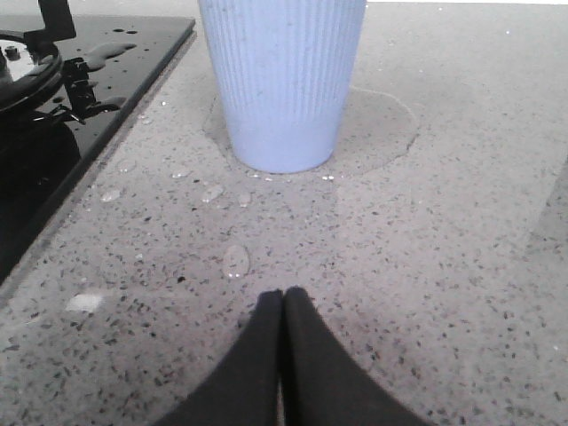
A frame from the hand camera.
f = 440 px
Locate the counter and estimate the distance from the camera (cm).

(390, 240), 19 cm

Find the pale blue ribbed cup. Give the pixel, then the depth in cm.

(282, 80), 18 cm

